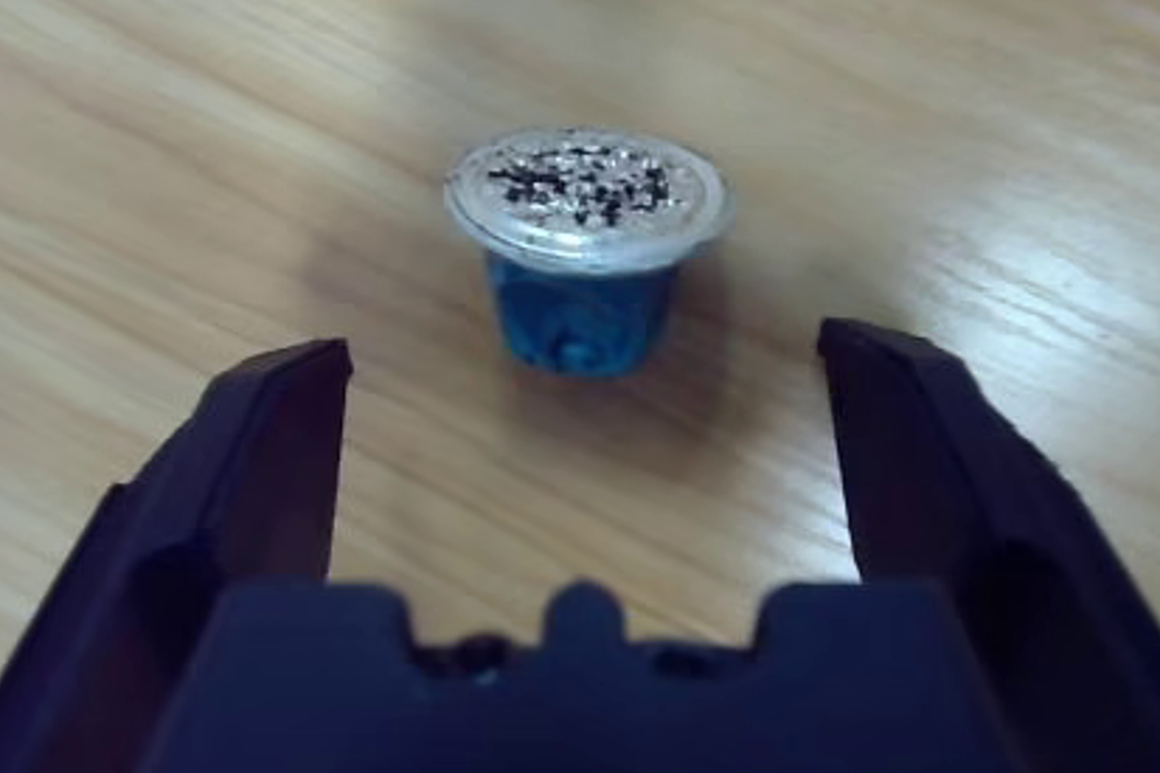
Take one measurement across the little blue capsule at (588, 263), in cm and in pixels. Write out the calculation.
Real size ≈ 3.3 cm
Opposite edges: (588, 130), (588, 375)
Apparent size = 375 − 130 = 245 px
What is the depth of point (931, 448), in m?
0.083
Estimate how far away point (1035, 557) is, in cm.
7.1
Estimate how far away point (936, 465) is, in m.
0.082
